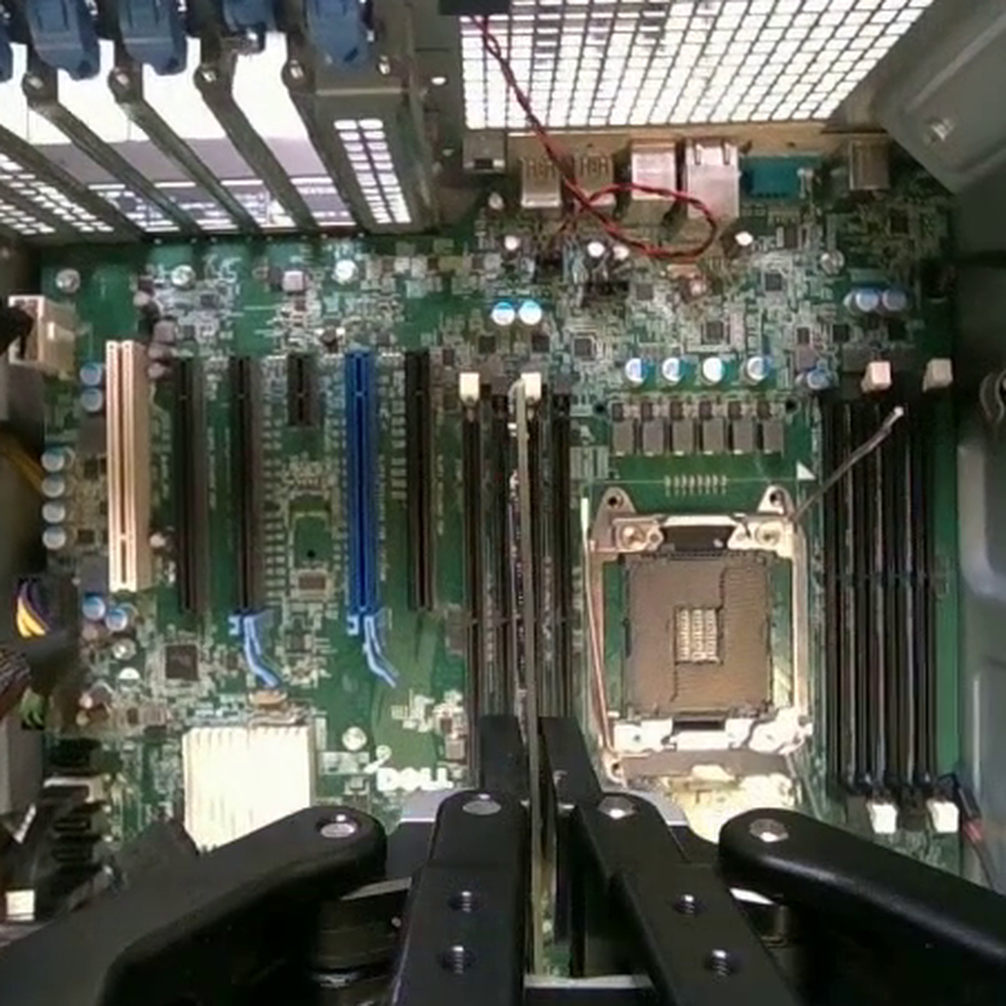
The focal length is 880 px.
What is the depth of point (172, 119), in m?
0.22
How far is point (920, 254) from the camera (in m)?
0.30
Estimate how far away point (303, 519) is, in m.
0.31
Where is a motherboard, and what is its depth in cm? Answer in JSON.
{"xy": [381, 490], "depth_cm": 31.0}
